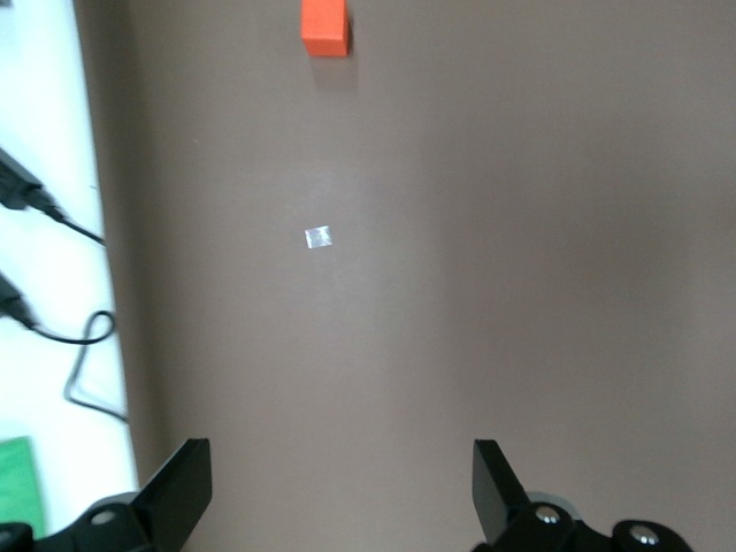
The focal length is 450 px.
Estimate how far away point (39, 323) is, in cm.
58.4
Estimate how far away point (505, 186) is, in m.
0.557
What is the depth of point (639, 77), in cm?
54.3
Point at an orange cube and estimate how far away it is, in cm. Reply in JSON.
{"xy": [324, 27], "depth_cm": 50.3}
